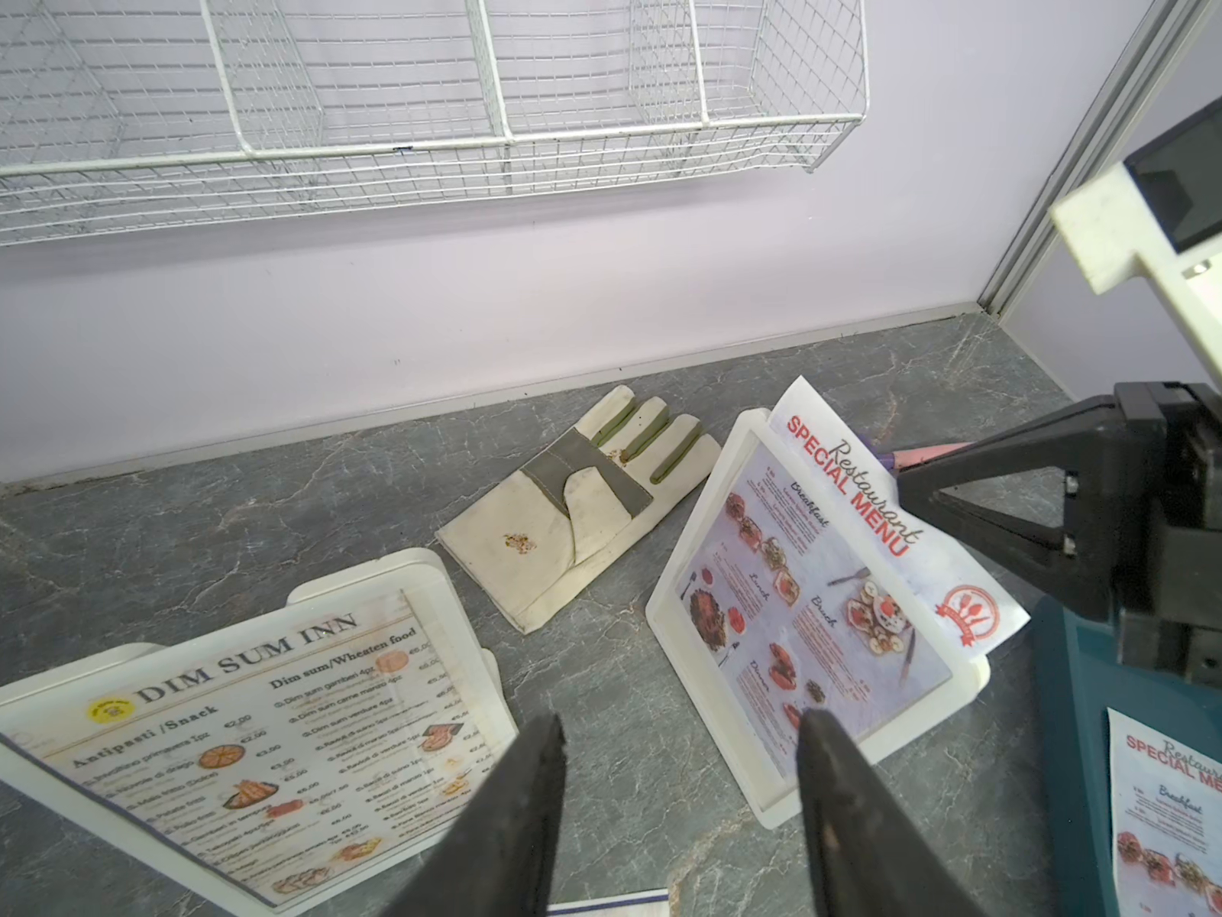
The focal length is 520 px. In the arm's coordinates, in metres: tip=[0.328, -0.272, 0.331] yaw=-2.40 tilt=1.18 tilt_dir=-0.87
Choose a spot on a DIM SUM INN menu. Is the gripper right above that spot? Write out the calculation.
DIM SUM INN menu: pixel (248, 738)
Going straight down, the gripper lands at: (631, 874)
Offset right in the image: about -0.178 m
Offset up in the image: about 0.037 m
Image right, in the arm's axes = (cos(yaw), sin(yaw)) = (cos(-2.40), sin(-2.40)) = (-0.737, -0.675)
Image up, in the arm's axes = (-sin(yaw), cos(yaw)) = (0.675, -0.737)
Move = offset right * image right + offset up * image up = -0.178 * (-0.737, -0.675) + 0.037 * (0.675, -0.737) = (0.156, 0.093) m
Target = tip + move = (0.328, -0.272) + (0.156, 0.093) = (0.484, -0.179) m
Distance to move = sqrt(0.156^2 + 0.093^2) = 0.182 m
Lined up (within 0.02 m)? 0.182 >= 0.02, so no
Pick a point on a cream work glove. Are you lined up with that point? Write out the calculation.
Cream work glove: pixel (588, 499)
Going straight down, the gripper lands at: (631, 874)
Offset right in the image: about -0.053 m
Offset up in the image: about 0.265 m
Image right, in the arm's axes = (cos(yaw), sin(yaw)) = (cos(-2.40), sin(-2.40)) = (-0.737, -0.675)
Image up, in the arm's axes = (-sin(yaw), cos(yaw)) = (0.675, -0.737)
Move = offset right * image right + offset up * image up = -0.053 * (-0.737, -0.675) + 0.265 * (0.675, -0.737) = (0.218, -0.160) m
Target = tip + move = (0.328, -0.272) + (0.218, -0.160) = (0.546, -0.432) m
Distance to move = sqrt(0.218^2 + (-0.160)^2) = 0.270 m
Lined up (within 0.02 m)? 0.270 >= 0.02, so no
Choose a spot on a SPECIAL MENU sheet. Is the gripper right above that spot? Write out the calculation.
SPECIAL MENU sheet: pixel (955, 580)
Going straight down, the gripper lands at: (631, 874)
Offset right in the image: about 0.121 m
Offset up in the image: about 0.074 m
Image right, in the arm's axes = (cos(yaw), sin(yaw)) = (cos(-2.40), sin(-2.40)) = (-0.737, -0.675)
Image up, in the arm's axes = (-sin(yaw), cos(yaw)) = (0.675, -0.737)
Move = offset right * image right + offset up * image up = 0.121 * (-0.737, -0.675) + 0.074 * (0.675, -0.737) = (-0.039, -0.136) m
Target = tip + move = (0.328, -0.272) + (-0.039, -0.136) = (0.289, -0.408) m
Distance to move = sqrt((-0.039)^2 + (-0.136)^2) = 0.141 m
Lined up (within 0.02 m)? 0.141 >= 0.02, so no
